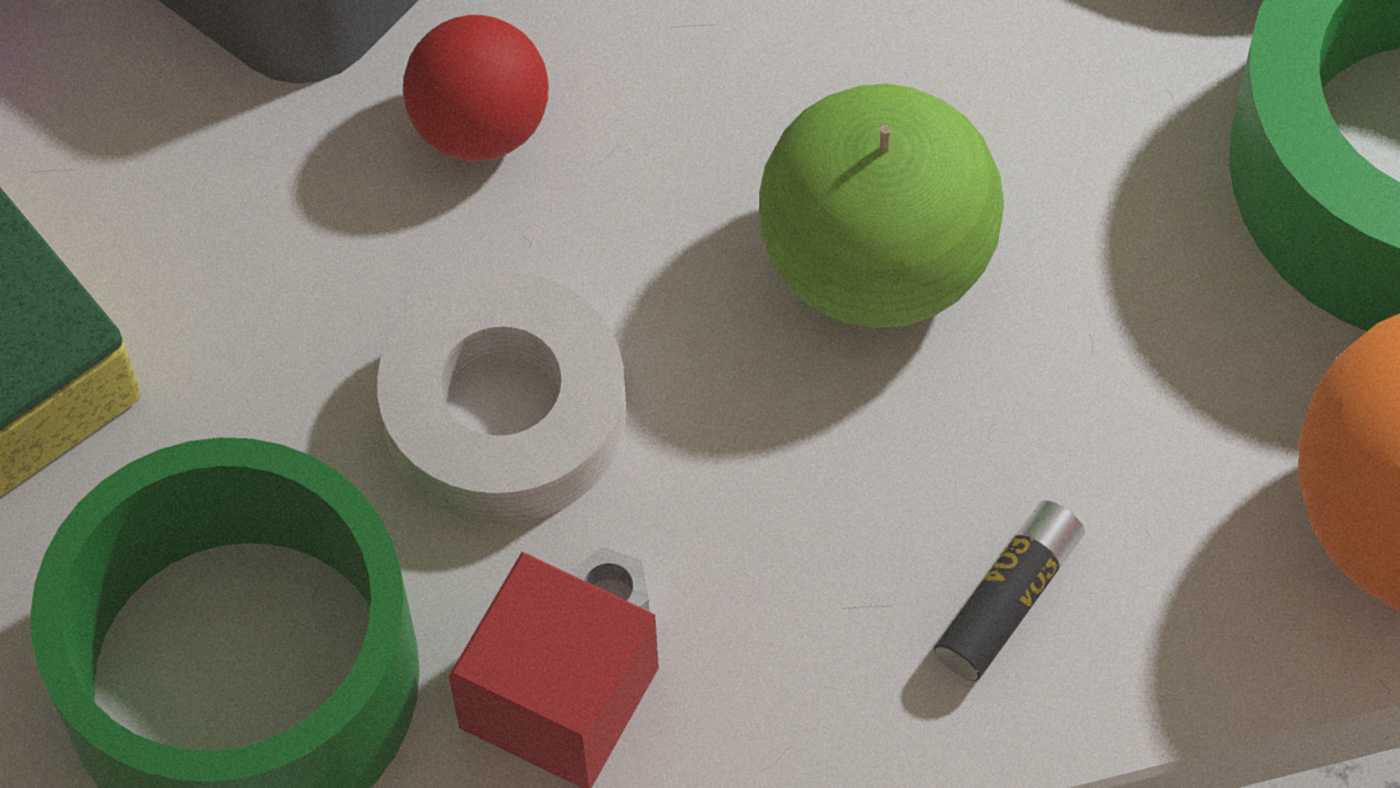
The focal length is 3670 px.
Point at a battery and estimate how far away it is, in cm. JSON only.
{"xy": [1009, 590], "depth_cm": 93.7}
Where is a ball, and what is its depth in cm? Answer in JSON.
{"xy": [475, 88], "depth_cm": 97.9}
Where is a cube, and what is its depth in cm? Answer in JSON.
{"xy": [555, 670], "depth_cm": 90.4}
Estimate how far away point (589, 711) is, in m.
0.899
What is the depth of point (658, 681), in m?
0.943
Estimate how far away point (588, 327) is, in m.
0.967
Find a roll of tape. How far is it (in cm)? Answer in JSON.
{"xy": [189, 520], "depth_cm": 94.3}
